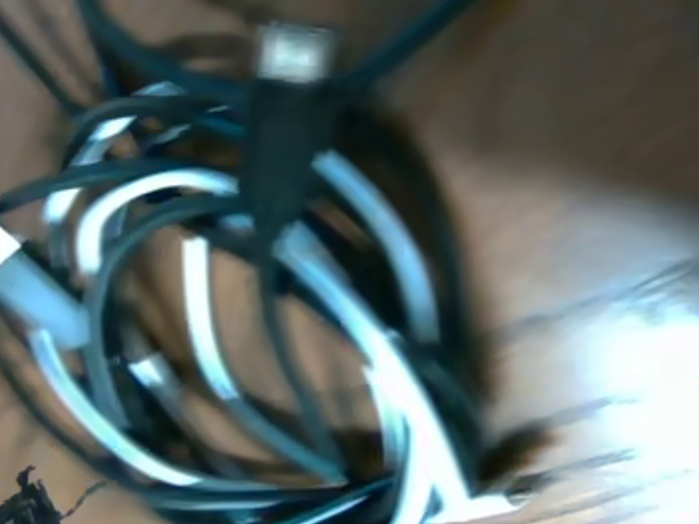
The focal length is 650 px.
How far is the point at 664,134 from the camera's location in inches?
3.91

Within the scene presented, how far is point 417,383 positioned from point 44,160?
12.6 centimetres

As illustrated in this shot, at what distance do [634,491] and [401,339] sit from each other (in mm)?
54

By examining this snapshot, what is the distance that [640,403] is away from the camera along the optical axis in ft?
0.376

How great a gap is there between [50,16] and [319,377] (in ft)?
0.361

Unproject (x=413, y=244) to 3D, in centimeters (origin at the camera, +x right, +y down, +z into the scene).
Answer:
(1.3, -0.3, 12.8)

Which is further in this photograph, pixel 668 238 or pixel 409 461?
pixel 409 461

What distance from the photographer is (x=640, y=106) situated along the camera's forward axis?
0.328 ft

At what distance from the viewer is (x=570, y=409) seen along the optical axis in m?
0.122

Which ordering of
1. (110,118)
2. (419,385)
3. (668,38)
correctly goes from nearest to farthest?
(668,38)
(419,385)
(110,118)

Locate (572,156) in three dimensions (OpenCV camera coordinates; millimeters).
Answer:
(37, -18, 108)

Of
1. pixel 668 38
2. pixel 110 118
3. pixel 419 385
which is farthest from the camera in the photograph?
pixel 110 118

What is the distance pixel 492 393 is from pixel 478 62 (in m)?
0.064

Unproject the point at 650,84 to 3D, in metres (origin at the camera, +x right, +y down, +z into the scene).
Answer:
(0.046, -0.027, 0.098)

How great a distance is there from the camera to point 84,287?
0.527 ft

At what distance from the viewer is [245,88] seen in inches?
5.20

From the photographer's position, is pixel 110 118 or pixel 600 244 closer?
pixel 600 244

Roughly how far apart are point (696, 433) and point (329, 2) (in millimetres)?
102

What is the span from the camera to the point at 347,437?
15.6cm

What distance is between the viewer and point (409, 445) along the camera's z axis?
12.6 cm

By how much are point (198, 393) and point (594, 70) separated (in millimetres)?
131

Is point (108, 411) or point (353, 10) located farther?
point (108, 411)

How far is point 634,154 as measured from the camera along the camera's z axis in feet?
0.336
